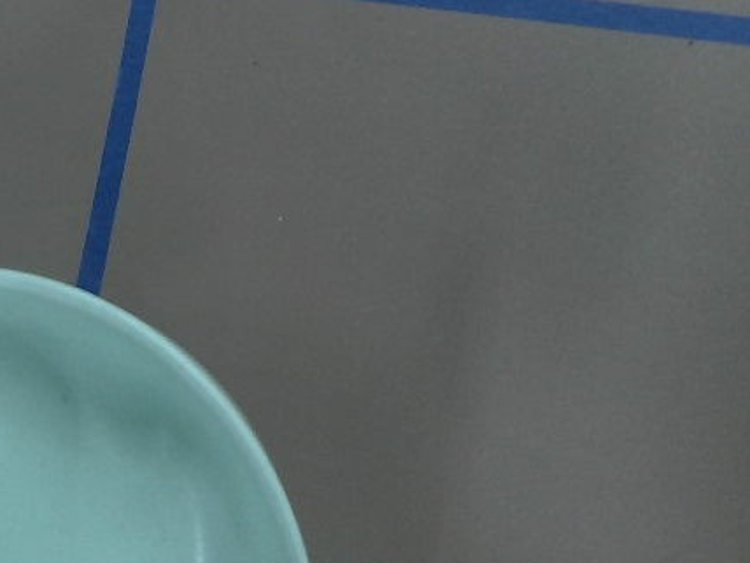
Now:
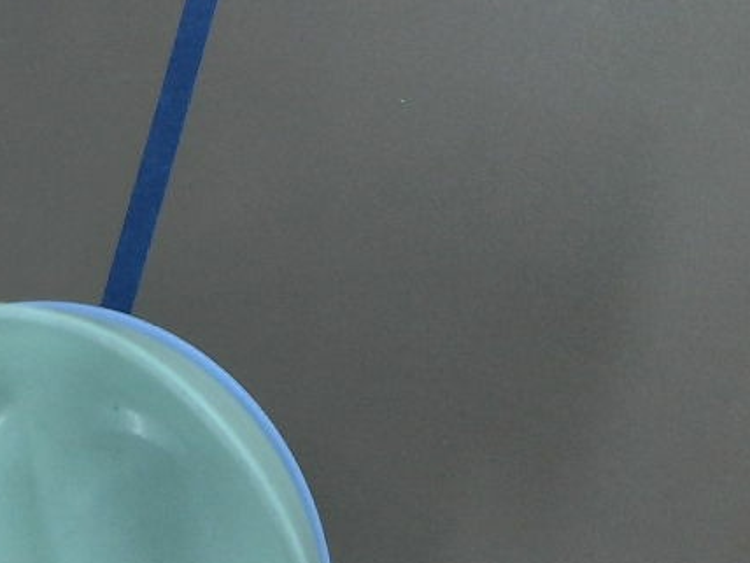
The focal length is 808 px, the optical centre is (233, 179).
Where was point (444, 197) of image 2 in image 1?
[314, 294]
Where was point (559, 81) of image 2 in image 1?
[403, 193]
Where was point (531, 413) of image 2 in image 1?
[389, 467]
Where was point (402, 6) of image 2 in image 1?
[274, 137]
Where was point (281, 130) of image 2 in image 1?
[183, 245]
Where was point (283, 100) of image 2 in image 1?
[183, 220]
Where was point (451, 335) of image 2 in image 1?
[323, 407]
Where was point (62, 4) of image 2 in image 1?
[8, 150]
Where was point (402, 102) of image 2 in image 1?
[277, 217]
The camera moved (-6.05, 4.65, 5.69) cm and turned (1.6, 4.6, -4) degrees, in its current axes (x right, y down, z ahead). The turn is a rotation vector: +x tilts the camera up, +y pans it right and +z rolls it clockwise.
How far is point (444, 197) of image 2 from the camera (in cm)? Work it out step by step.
In image 1: (314, 294)
Lens distortion: small
Without the rotation = (314, 294) rotated by (-1.6, -4.6, 4) degrees = (240, 320)
Parallax in x = 240 - 444 = -204 px
Pixels from centre = 240 - 233 = 7 px
Depth = (focal length × move right - pixels from centre × move ahead) / parallax = (808 × (-6.05) - 7 × 5.69) / (-204) = (-4888.4 - 39.83) / (-204) = -4928.23 / (-204) = 24.2 cm
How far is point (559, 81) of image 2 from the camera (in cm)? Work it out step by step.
In image 1: (403, 193)
Lens distortion: small
Without the rotation = (403, 193) rotated by (-1.6, -4.6, 4) degrees = (334, 225)
Parallax in x = 334 - 559 = -225 px
Pixels from centre = 334 - 233 = 101 px
Depth = (focal length × move right - pixels from centre × move ahead) / parallax = (808 × (-6.05) - 101 × 5.69) / (-225) = (-4888.4 - 574.69) / (-225) = -5463.09 / (-225) = 24.3 cm
